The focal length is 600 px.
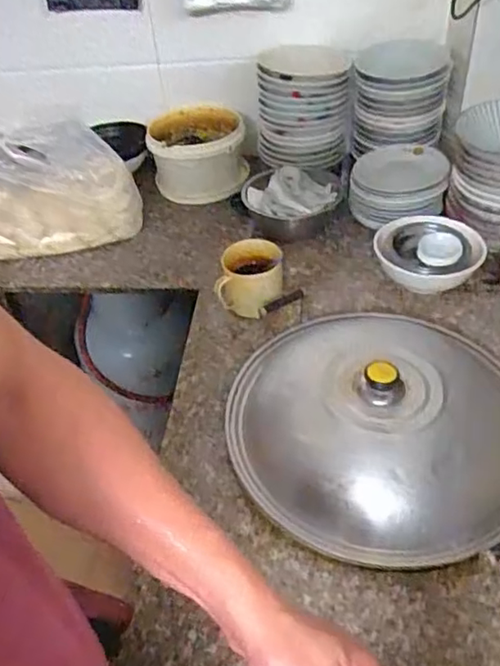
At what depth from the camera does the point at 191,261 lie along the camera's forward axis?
3.815 feet

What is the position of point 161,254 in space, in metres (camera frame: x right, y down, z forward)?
(-0.177, -0.158, 1.192)

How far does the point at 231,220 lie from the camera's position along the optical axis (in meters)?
1.28

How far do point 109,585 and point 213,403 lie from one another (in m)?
0.29

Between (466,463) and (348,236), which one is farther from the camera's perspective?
(348,236)

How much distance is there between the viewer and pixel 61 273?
3.696 feet

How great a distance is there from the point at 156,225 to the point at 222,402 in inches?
20.39

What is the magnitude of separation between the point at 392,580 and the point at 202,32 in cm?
108.6

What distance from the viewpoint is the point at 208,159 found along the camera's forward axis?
48.32 inches

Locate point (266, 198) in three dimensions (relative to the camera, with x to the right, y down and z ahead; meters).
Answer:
(0.031, -0.260, 1.158)

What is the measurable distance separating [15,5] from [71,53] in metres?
0.15

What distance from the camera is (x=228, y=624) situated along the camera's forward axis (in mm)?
432

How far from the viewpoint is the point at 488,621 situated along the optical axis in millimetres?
654

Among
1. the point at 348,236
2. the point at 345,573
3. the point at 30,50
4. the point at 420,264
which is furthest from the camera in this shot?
the point at 30,50

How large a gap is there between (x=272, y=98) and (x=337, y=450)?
76.5 cm

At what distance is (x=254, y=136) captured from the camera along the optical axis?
137.5 cm

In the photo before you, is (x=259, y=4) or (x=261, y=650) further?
(x=259, y=4)

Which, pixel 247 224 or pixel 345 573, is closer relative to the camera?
pixel 345 573

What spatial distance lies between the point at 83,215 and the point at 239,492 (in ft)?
2.14

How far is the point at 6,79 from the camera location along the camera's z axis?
139.3 cm

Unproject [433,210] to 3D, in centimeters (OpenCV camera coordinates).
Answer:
(32.8, -22.1, 110.0)

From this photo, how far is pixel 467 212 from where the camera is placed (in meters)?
1.06

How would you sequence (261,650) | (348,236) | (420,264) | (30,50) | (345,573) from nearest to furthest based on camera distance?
(261,650), (345,573), (420,264), (348,236), (30,50)
